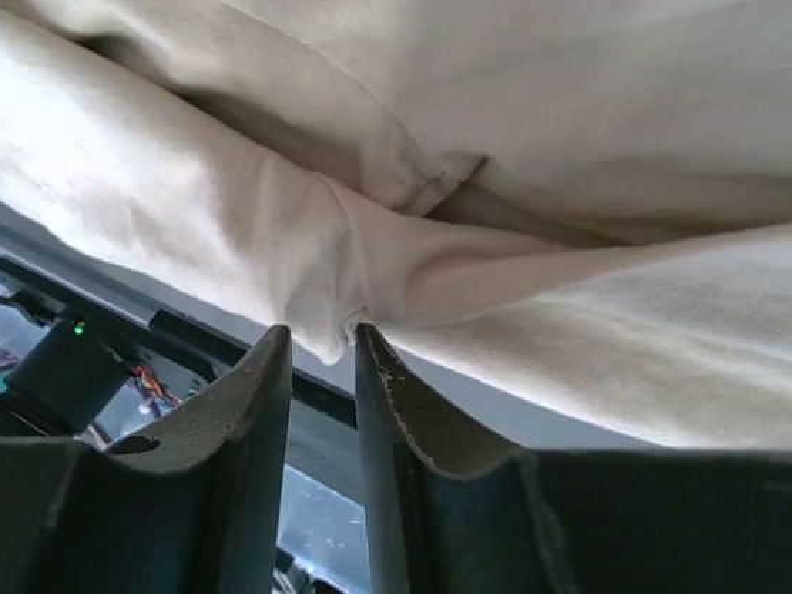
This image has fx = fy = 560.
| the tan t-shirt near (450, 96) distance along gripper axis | 20 mm. |
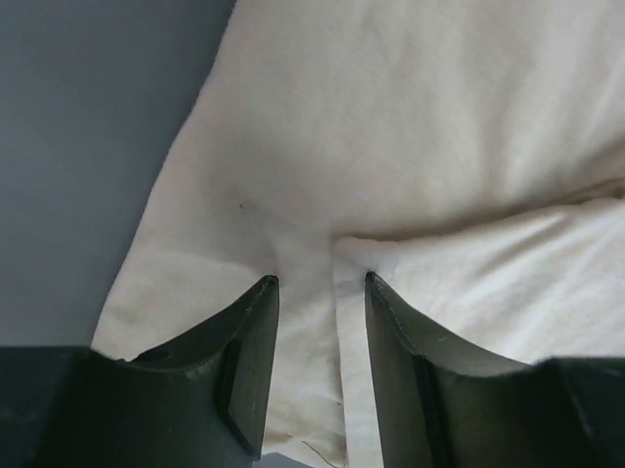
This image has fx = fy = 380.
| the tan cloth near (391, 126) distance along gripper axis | 20 mm. |
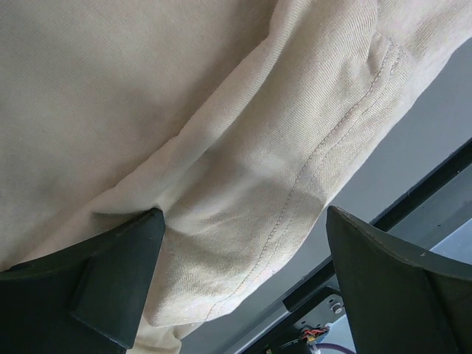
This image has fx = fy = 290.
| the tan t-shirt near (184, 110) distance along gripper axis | 19 mm. |
